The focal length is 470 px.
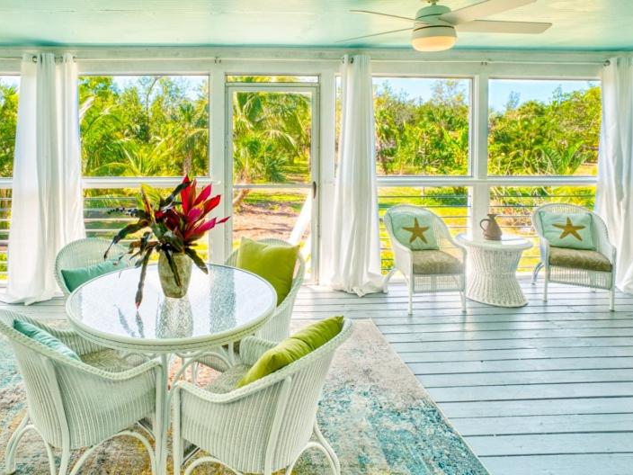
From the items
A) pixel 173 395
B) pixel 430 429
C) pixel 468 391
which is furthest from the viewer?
pixel 468 391

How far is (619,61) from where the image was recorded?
4.60m

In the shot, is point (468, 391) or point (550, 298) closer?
point (468, 391)

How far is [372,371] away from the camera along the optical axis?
2.85 m

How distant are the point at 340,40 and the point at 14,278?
3.64 m

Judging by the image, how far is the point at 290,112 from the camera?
468 cm

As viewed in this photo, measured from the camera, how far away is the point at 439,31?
2.78 metres

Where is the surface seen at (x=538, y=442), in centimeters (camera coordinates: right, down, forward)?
(102, 94, 216)

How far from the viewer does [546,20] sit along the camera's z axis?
11.7 feet

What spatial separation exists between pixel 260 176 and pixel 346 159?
0.89 meters

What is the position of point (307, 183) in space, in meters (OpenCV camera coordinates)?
(-0.09, -0.55, 4.78)

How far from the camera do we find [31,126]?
4236 mm

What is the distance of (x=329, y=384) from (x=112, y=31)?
130 inches

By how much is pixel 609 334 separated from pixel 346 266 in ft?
7.26

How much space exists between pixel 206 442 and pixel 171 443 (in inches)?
26.9

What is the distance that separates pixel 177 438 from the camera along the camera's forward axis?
160 centimetres

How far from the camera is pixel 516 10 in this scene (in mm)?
3314

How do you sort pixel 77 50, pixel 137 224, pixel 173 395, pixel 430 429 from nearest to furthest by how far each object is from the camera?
pixel 173 395 → pixel 137 224 → pixel 430 429 → pixel 77 50

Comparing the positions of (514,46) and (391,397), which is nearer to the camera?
(391,397)

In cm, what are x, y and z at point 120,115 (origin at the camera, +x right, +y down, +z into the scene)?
(-193, -120, 463)

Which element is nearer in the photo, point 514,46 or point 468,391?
point 468,391

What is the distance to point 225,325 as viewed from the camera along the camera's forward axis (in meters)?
1.79

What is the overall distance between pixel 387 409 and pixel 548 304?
2.49 meters
